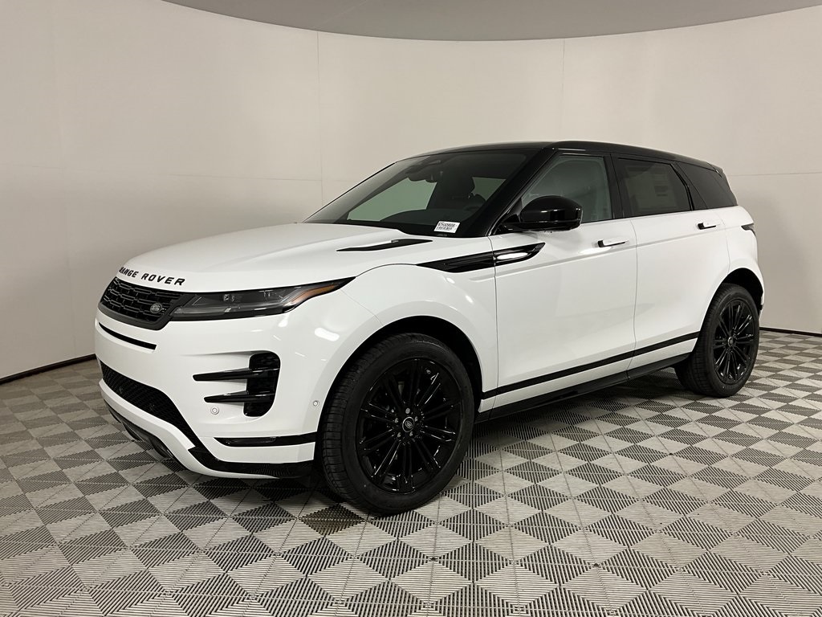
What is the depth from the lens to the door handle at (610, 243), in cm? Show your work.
Edge pixels: (597, 243), (627, 242)
Actual size parallel to the image plane ~ 15.3 cm
Size in pixels = sqrt((627 - 597)**2 + (243 - 242)**2) = 30 px
Focal length ~ 690 px
Depth = focal length * actual size / size in pixels = 690 * 15.3 / 30 = 351.9 cm
